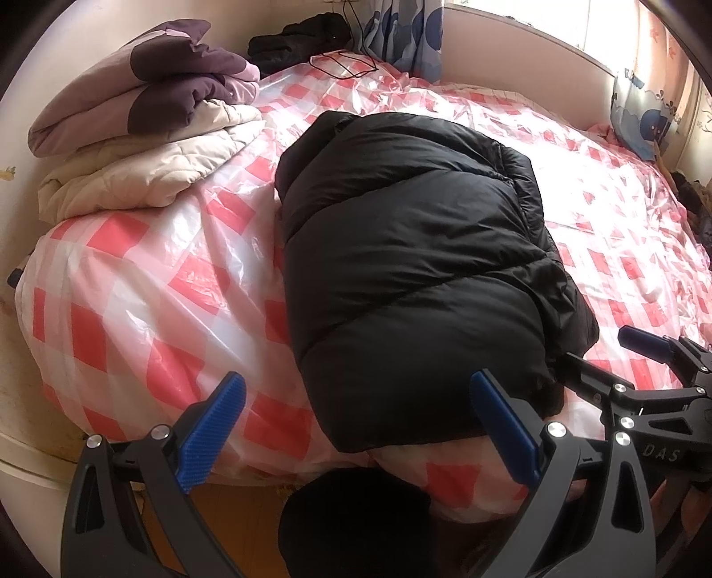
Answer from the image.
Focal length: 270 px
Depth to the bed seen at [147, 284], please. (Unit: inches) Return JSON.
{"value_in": 7.4}
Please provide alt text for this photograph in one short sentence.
A black quilted item lies on a covered bed beside folded bedding, with gripper fingers in the foreground.
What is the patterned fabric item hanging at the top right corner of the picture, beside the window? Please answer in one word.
Curtain
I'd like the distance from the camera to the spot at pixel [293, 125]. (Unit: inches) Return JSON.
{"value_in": 18.2}
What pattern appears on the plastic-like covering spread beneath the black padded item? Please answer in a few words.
Red and white checks
